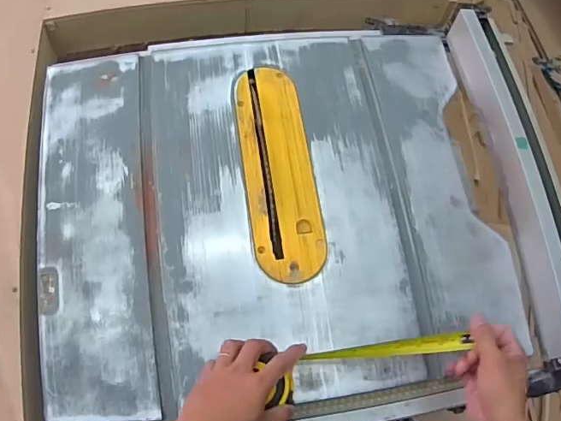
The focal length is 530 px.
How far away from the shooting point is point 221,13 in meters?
0.894

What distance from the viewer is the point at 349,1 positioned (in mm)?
907

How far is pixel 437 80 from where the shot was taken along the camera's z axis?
829 mm

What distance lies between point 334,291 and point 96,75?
48.8 cm

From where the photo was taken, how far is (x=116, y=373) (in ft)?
2.016

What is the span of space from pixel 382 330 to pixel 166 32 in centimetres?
63.0

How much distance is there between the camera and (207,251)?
68.3cm

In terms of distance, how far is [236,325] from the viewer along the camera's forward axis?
651 millimetres

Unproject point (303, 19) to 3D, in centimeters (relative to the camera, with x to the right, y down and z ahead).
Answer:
(4.2, -35.0, 92.1)

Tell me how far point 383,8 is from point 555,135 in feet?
4.290

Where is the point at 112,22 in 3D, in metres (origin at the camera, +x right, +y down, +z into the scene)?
(-0.295, -0.335, 0.860)

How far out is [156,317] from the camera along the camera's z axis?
65.2 cm

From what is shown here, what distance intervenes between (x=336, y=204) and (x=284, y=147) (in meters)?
0.111

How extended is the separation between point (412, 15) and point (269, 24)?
270 mm

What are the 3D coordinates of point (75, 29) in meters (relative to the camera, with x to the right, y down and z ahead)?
(-0.363, -0.324, 0.848)

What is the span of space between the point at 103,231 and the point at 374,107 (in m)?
0.440

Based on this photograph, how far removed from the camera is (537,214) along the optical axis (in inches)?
26.10

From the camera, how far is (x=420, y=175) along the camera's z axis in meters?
0.752
